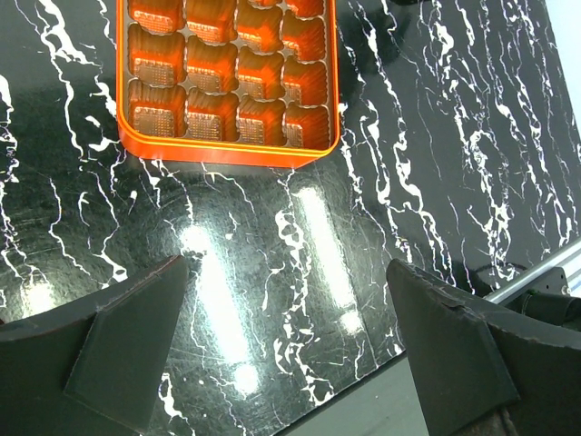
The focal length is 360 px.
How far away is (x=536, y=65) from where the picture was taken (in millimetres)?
554

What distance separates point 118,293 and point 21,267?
0.231 metres

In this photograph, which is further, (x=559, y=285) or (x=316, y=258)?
(x=559, y=285)

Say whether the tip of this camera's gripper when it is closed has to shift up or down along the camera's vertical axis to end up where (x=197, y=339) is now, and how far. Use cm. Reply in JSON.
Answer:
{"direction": "down", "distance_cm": 8.6}

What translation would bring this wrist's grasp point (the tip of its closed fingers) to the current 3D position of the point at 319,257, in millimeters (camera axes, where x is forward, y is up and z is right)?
(222, -19, 30)

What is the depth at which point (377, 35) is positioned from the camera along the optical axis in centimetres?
42.1

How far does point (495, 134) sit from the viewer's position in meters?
0.502

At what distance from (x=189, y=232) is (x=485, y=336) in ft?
0.901

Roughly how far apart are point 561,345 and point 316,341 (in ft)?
1.060

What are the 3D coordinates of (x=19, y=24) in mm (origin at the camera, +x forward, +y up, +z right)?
(273, 152, -212)

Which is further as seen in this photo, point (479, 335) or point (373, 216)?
point (373, 216)

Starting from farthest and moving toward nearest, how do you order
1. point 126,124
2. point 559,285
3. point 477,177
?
point 559,285, point 477,177, point 126,124

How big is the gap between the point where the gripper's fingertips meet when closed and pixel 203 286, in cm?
19.2

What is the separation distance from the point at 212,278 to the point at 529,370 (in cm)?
28.5

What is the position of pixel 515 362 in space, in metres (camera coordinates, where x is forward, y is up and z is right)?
(0.070, -0.028, 0.044)

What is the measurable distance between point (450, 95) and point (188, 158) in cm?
36.0

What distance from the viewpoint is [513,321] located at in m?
0.083

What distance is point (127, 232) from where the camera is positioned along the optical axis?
0.297 m

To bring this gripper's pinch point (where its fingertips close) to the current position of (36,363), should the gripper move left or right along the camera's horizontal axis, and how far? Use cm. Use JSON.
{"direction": "left", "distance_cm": 4.1}

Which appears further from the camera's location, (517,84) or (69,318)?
(517,84)

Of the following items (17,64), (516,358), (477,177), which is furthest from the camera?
(477,177)

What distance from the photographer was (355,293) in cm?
38.8

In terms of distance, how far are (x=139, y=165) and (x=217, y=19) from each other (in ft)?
0.495

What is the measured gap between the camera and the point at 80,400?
0.072 metres

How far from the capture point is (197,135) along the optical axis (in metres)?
0.319

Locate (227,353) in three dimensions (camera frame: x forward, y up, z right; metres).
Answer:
(0.326, -0.122, -0.060)

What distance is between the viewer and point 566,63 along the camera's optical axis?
587 millimetres
